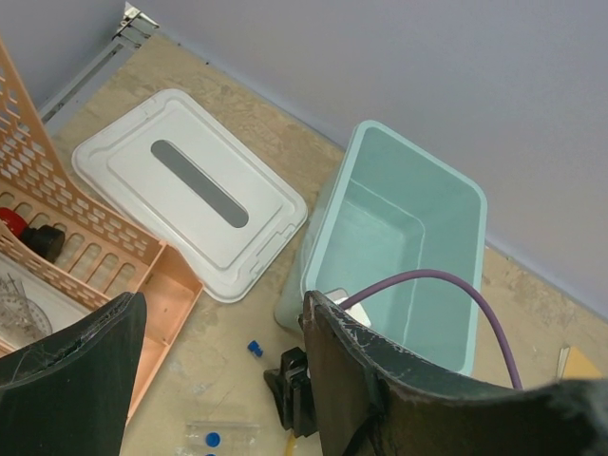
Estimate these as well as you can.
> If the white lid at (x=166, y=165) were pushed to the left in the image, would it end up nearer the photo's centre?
No
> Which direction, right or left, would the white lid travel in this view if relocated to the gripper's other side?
Right
